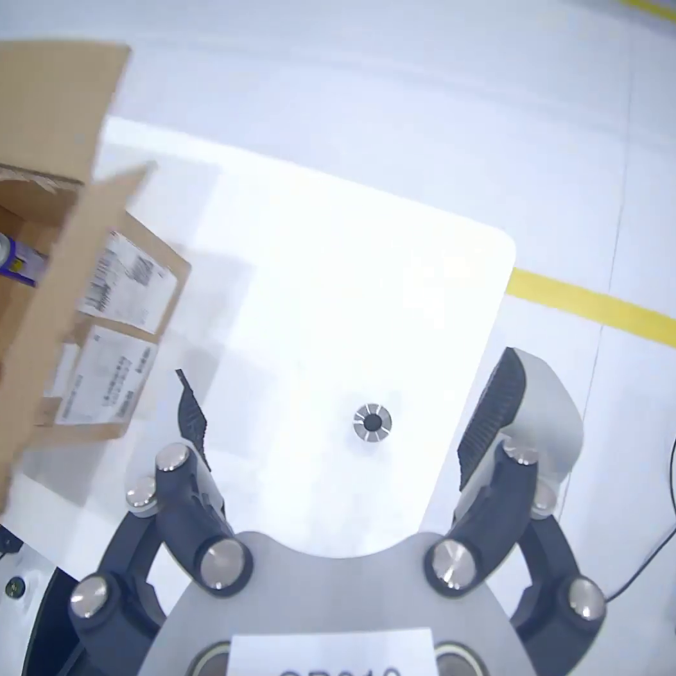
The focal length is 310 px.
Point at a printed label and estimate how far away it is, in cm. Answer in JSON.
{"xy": [129, 288], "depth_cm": 31.6}
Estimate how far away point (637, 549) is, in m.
0.797
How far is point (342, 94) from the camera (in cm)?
116.3
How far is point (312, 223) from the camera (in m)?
0.398
